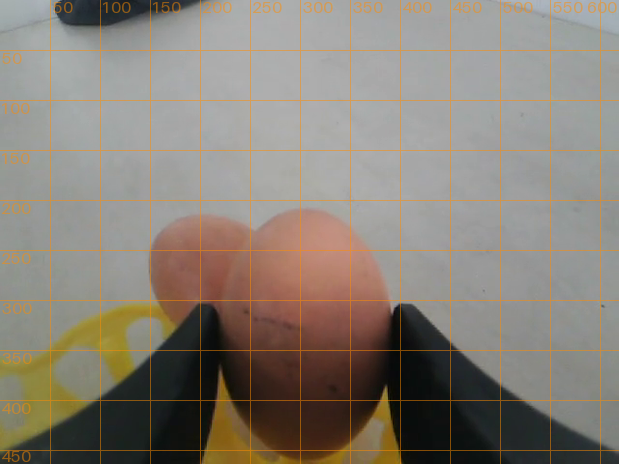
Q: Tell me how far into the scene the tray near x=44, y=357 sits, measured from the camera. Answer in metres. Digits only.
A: 0.213
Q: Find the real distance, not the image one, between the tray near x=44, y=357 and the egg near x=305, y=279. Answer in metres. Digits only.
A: 0.169
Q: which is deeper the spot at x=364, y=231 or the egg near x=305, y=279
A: spot at x=364, y=231
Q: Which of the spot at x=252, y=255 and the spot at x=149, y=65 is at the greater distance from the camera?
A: spot at x=149, y=65
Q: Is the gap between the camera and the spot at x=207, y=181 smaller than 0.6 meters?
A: Yes.
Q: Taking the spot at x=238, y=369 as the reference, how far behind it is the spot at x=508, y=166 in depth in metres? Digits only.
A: 0.179
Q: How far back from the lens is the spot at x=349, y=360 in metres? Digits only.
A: 0.098
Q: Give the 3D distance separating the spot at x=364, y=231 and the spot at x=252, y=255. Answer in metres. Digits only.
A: 0.149
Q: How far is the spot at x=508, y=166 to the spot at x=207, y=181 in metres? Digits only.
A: 0.184
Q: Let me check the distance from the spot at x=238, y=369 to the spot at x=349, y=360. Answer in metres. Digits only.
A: 0.024
